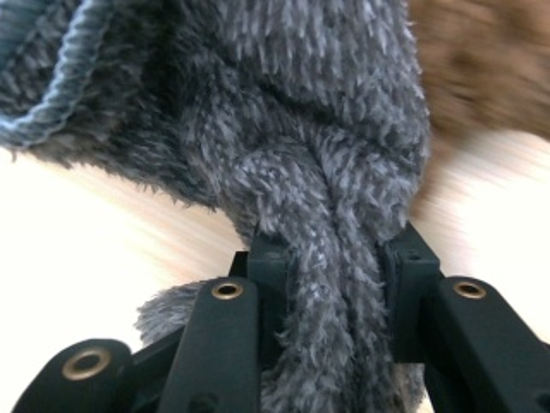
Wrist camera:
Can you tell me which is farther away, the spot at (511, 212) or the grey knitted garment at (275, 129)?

For the spot at (511, 212) versus the grey knitted garment at (275, 129), the deeper object is the spot at (511, 212).

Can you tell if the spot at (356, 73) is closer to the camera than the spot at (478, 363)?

No

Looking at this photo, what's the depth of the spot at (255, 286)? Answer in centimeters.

The z-distance from the camera to the spot at (255, 286) is 7.5 centimeters.

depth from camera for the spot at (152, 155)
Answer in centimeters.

The z-distance from the camera to the spot at (152, 155) is 10.2 centimeters.

